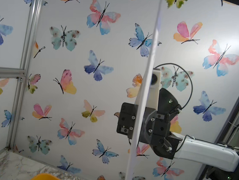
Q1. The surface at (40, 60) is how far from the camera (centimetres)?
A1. roughly 68.5 centimetres

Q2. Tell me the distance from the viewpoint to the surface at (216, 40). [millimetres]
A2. roughly 713 millimetres

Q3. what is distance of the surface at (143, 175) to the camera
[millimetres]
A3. roughly 768 millimetres

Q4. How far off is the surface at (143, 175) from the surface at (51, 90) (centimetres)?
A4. roughly 65.5 centimetres

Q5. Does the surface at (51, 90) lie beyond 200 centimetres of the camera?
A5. no

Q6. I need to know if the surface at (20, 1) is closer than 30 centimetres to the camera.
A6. no

